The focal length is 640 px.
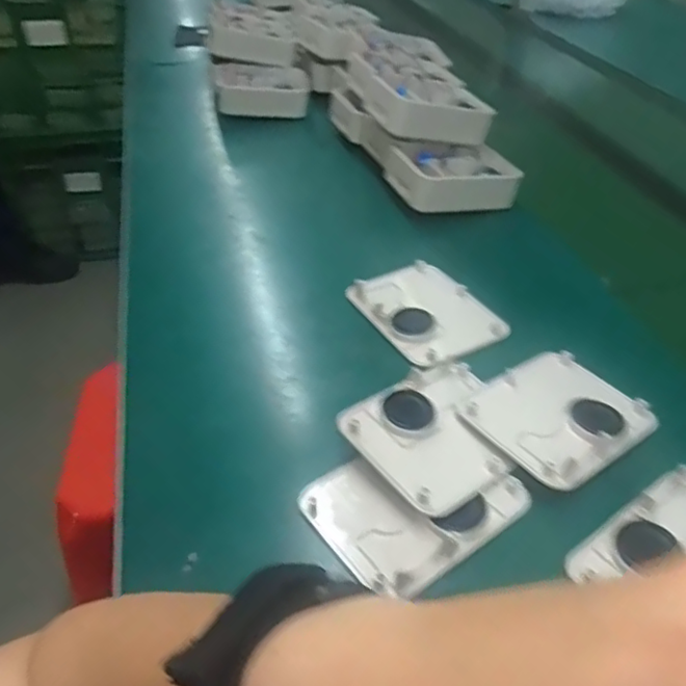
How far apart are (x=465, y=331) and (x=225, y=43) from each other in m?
0.65

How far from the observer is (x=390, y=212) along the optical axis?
959 millimetres

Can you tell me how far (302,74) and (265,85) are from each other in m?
0.08

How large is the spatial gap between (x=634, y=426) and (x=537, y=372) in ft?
0.26

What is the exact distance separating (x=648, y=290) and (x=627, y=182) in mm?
114

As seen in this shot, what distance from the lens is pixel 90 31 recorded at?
1.86m

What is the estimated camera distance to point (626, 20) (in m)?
1.41

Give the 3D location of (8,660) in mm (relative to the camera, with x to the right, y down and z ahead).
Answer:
(-133, 126, 252)

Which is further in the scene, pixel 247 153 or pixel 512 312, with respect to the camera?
pixel 247 153

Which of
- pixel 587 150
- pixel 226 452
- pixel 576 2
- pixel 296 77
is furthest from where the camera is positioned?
pixel 576 2

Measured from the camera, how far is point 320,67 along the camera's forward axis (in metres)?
0.98

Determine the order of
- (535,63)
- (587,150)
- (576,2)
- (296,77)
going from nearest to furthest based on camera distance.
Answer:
(587,150) < (296,77) < (576,2) < (535,63)

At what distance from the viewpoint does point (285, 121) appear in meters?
0.93

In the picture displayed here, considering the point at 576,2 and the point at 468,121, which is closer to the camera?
the point at 468,121

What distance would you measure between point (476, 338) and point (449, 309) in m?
0.05

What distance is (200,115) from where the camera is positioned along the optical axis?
0.94 metres

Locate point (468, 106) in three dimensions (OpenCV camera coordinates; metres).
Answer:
(0.141, -0.267, 0.717)

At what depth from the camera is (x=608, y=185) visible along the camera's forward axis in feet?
2.19

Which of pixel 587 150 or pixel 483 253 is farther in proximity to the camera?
pixel 483 253

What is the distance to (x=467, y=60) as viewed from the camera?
158.4cm

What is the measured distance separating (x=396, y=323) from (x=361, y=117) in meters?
0.36

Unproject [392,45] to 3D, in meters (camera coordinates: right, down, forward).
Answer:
(0.068, -0.412, 0.878)

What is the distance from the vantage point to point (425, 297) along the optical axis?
1.944ft
